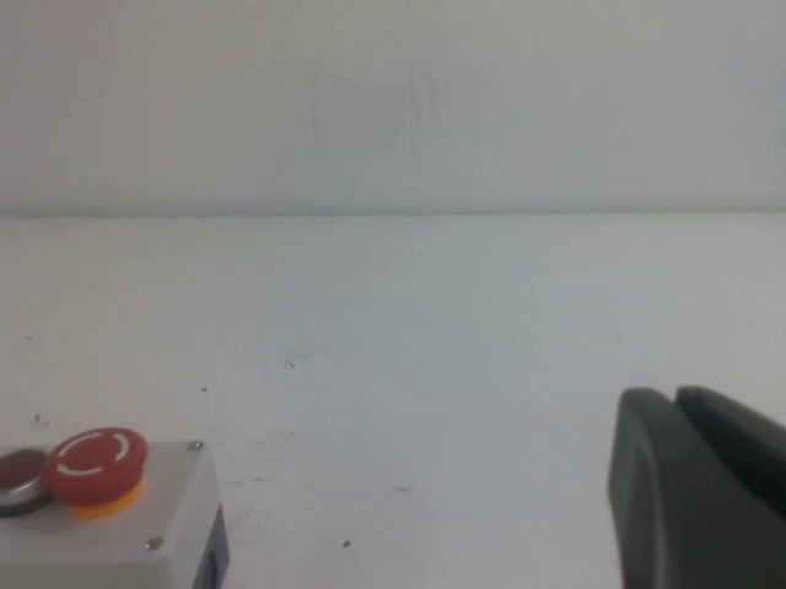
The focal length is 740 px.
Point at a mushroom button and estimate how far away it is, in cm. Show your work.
Pixel: (96, 460)
Endpoints: (95, 430), (95, 517)
Span in pixels = 517 − 430 = 87 px
Physical span ≈ 3.6 cm
Distance from the camera = focal length × physical span / span in pixels = 740 × 3.6 / 87 = 30.6 cm
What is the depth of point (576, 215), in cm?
76.3
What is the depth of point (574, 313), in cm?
56.8
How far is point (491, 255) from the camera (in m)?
0.676
